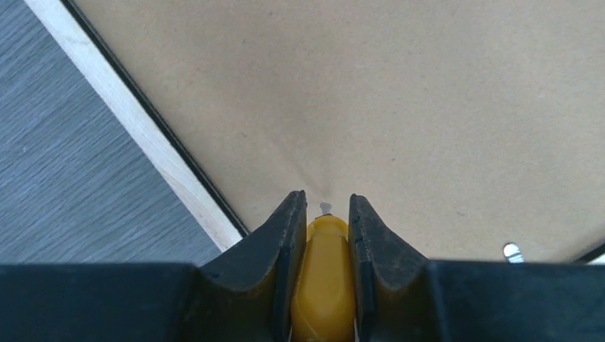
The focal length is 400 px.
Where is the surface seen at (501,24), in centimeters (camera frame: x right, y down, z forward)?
(10.4, -7.7, 19.5)

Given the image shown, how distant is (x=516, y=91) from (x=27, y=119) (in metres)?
0.279

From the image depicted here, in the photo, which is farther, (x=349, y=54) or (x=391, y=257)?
(x=349, y=54)

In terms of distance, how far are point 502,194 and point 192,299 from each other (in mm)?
218

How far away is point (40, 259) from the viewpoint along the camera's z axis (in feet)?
0.862

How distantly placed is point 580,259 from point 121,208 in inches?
10.93

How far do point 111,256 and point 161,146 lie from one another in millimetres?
89

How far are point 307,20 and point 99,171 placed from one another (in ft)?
0.500

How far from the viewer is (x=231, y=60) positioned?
8.44 inches

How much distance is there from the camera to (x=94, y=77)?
21.3 cm

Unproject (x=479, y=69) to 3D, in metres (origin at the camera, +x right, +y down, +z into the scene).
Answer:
(0.095, -0.054, 0.202)

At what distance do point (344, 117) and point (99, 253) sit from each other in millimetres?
176

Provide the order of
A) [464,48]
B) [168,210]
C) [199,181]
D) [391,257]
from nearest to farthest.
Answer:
[391,257]
[464,48]
[199,181]
[168,210]

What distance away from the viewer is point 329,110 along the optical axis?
21.5 cm

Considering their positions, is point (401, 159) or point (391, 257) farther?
point (401, 159)

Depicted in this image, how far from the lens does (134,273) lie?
0.035 metres

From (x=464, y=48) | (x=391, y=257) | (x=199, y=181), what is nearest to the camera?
(x=391, y=257)

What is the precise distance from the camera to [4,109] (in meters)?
0.240

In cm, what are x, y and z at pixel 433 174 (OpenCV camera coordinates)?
(7.4, 0.2, 21.8)

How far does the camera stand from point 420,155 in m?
0.216

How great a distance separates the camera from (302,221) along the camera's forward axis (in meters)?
0.123

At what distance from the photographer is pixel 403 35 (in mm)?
202
